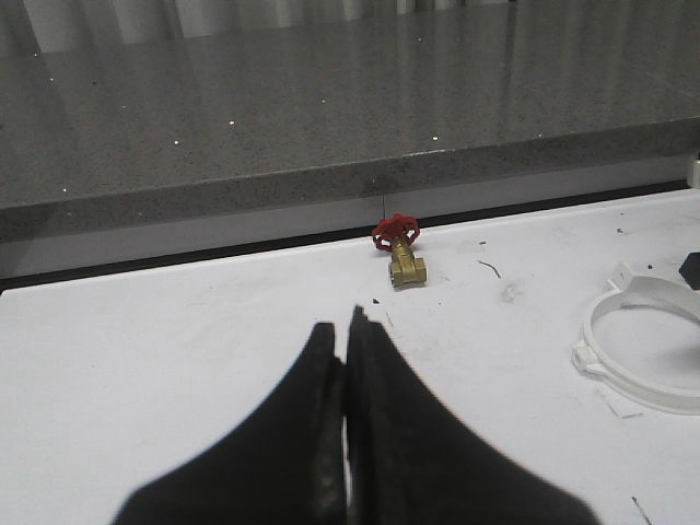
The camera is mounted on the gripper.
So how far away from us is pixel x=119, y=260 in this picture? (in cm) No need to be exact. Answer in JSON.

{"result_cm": 59}

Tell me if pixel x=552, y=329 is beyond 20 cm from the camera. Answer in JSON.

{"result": true}

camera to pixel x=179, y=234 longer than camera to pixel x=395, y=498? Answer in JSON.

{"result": true}

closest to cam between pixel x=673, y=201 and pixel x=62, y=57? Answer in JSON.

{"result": "pixel x=673, y=201"}

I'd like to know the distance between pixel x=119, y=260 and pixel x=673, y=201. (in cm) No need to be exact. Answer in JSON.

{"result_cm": 63}

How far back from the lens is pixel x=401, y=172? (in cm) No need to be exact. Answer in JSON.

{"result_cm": 57}

